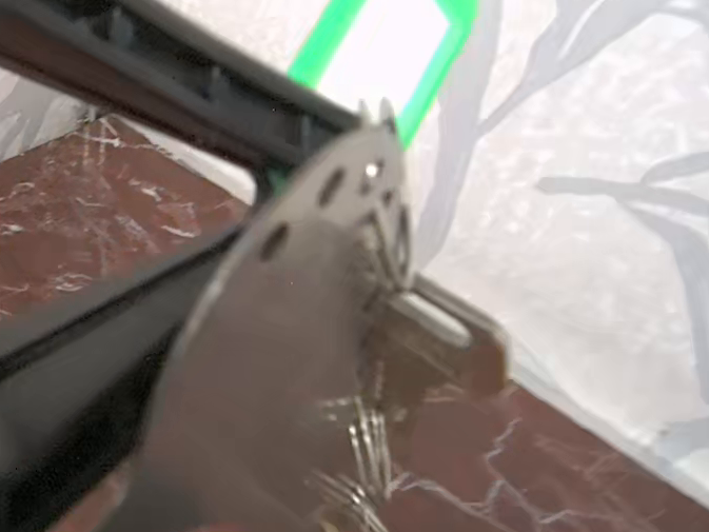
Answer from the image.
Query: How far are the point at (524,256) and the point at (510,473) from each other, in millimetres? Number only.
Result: 158
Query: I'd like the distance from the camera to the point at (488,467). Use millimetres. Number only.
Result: 564
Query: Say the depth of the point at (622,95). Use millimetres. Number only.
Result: 556
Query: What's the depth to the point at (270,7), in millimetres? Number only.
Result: 650
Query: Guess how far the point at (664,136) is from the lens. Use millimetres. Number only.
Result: 556
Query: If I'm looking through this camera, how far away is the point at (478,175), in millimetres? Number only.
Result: 626
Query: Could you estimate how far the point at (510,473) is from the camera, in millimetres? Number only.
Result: 567
